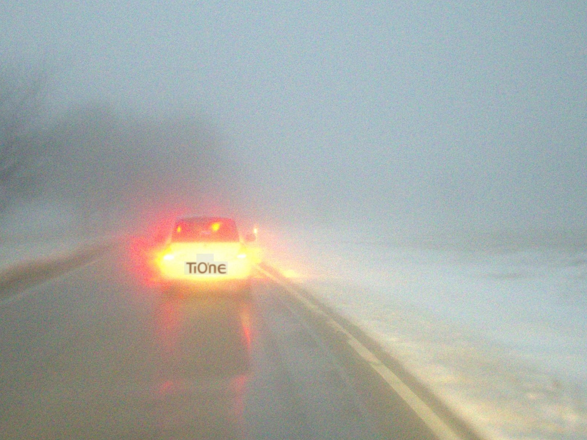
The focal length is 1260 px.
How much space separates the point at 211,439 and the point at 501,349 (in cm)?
650

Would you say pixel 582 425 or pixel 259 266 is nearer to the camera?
pixel 582 425

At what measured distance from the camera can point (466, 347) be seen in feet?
45.5

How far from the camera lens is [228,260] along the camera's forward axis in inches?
822

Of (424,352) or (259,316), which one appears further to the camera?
(259,316)

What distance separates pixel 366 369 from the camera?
38.9 ft

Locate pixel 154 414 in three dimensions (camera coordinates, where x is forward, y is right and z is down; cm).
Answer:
(915, -101, 140)

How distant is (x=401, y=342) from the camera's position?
44.7 feet

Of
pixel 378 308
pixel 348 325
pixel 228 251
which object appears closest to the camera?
pixel 348 325

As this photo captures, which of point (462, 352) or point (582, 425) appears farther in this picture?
point (462, 352)

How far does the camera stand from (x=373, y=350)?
13371 mm

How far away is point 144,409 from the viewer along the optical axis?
9.39 meters

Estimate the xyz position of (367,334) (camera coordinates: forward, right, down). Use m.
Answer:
(15.13, 0.89, 1.36)

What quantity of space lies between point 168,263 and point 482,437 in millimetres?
13042

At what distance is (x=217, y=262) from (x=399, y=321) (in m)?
5.02

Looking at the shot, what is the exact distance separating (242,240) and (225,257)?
15.7 inches

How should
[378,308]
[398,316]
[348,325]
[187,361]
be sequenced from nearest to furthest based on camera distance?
[187,361] → [348,325] → [398,316] → [378,308]

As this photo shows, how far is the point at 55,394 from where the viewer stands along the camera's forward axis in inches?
405

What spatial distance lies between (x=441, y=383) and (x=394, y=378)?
561mm

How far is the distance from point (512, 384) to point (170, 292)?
10602 mm

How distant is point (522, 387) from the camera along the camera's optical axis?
1088 cm

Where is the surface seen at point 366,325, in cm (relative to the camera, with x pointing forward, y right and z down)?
(1580, 91, 131)

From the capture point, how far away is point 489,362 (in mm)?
12826
